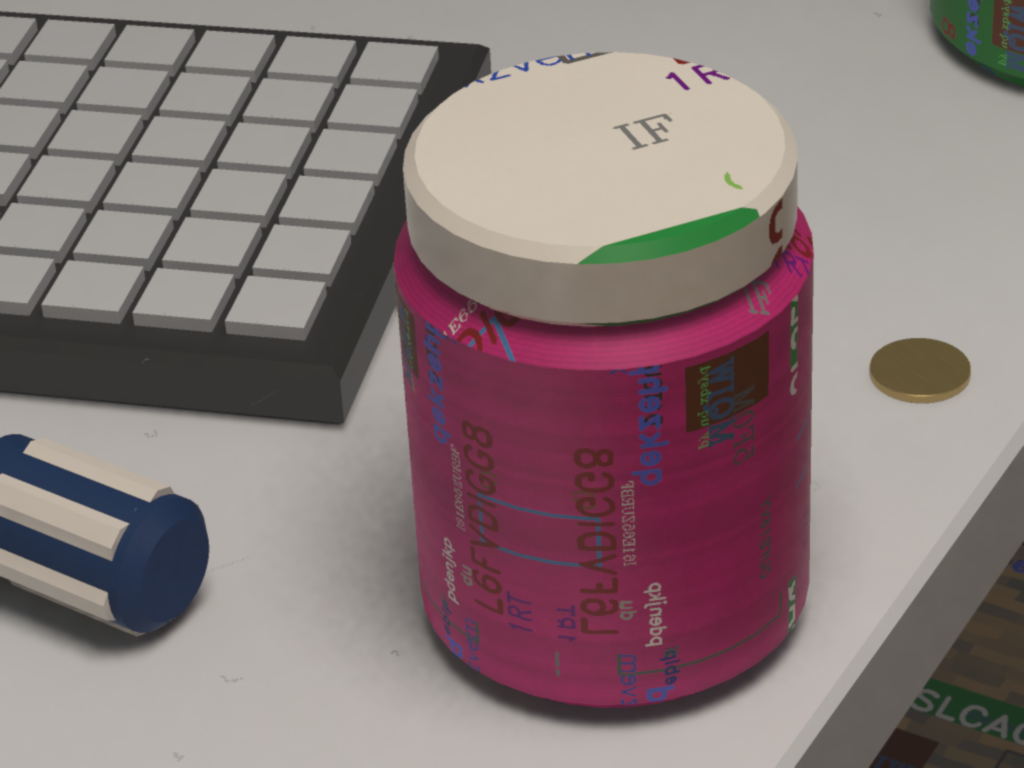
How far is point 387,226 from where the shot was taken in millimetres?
626

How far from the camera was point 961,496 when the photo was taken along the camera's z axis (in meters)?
0.567

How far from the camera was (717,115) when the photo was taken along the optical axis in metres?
0.497

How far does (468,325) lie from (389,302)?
136mm

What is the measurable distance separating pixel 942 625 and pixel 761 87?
0.169m

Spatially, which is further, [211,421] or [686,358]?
[211,421]

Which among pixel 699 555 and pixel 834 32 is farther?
pixel 834 32

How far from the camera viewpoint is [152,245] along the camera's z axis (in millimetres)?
619

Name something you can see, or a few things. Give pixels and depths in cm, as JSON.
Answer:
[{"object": "jar", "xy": [608, 376], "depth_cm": 47.6}]

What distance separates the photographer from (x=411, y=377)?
504 millimetres

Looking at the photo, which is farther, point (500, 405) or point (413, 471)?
point (413, 471)

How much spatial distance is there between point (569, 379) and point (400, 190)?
6.61 inches

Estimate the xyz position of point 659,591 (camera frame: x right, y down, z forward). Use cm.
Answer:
(2.4, 3.4, 50.2)

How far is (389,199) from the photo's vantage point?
63.4 cm

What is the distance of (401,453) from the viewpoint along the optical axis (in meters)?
0.586

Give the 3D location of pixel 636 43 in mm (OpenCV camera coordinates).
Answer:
(29, -79, 711)

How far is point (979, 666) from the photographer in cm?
177.7
